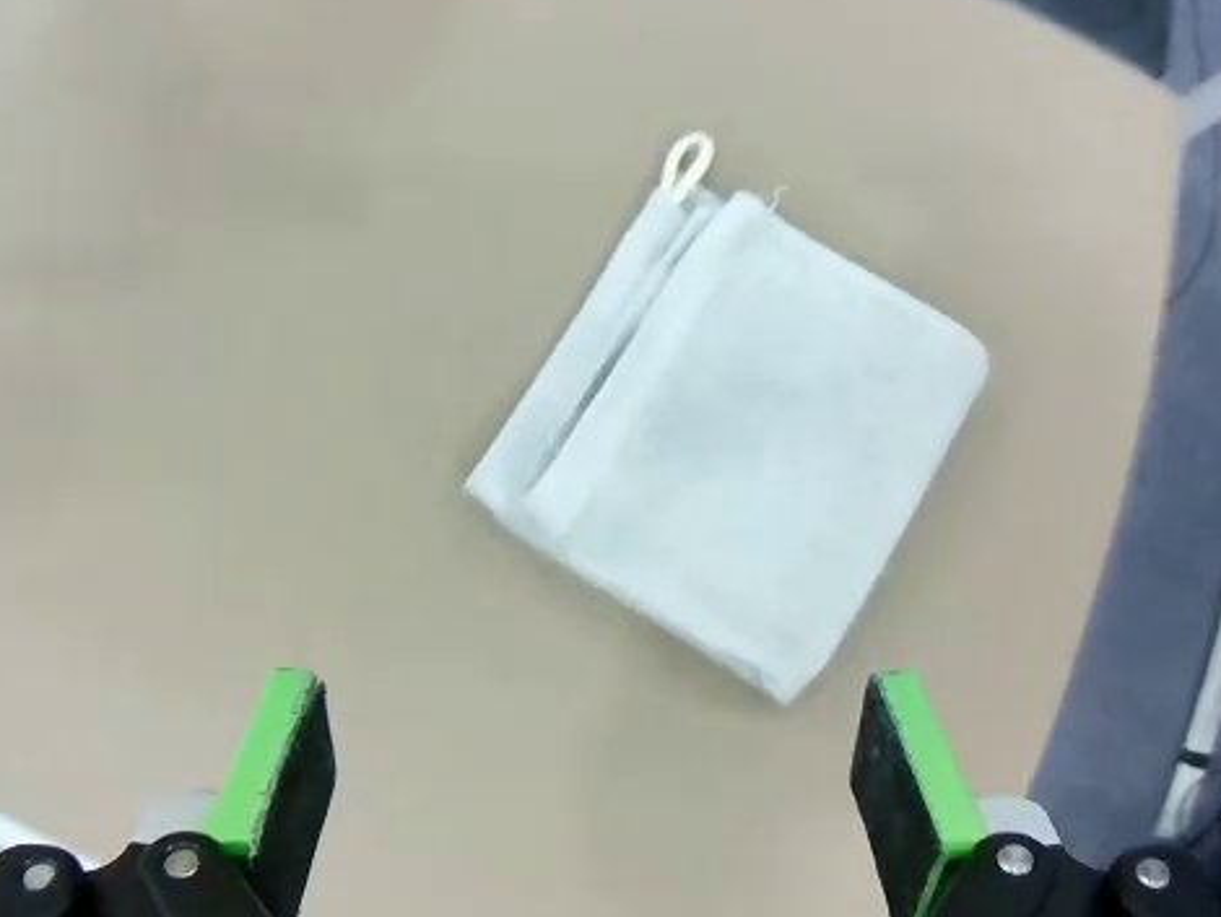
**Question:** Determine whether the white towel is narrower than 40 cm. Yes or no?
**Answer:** Yes

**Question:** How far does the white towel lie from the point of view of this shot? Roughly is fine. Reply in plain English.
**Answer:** Estimated at 40 cm.

